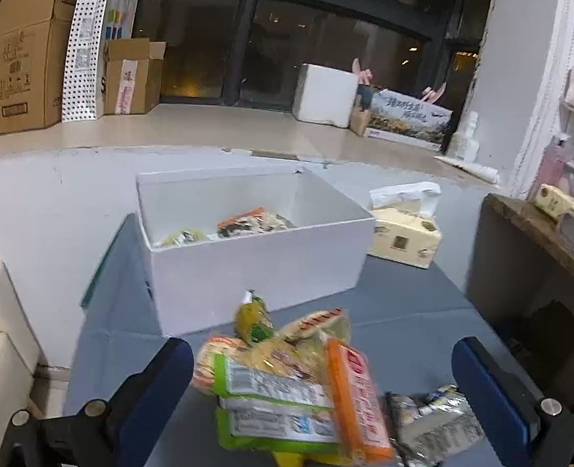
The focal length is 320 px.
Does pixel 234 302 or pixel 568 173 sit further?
pixel 568 173

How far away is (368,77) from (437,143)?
12.99 inches

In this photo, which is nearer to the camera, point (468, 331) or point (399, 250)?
point (468, 331)

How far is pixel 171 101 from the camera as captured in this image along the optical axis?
0.96 m

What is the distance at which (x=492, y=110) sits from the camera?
2.457 ft

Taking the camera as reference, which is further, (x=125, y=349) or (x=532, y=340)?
(x=532, y=340)

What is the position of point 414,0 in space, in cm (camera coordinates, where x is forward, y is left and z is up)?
(88.0, -44.7, 90.0)

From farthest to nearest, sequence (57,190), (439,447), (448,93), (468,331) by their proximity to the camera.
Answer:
1. (448,93)
2. (57,190)
3. (468,331)
4. (439,447)

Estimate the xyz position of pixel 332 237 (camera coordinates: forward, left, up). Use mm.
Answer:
(374, -54, -5)

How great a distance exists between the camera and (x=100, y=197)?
0.53 meters

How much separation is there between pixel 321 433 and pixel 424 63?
4.140 ft

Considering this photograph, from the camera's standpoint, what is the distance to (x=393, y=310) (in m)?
0.43

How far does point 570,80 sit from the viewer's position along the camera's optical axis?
1.746 feet

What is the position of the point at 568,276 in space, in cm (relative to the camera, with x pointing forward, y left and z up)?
(90.5, -116.3, -16.7)

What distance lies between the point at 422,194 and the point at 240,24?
820 mm

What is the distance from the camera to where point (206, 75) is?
37.76 inches

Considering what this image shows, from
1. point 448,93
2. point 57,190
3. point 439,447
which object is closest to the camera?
point 439,447

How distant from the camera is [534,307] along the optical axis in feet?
3.48

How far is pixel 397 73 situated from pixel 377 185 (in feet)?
2.31

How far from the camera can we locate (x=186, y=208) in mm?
479

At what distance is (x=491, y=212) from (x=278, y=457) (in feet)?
2.71

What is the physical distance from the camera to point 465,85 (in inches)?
35.78

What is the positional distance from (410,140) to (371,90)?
214mm
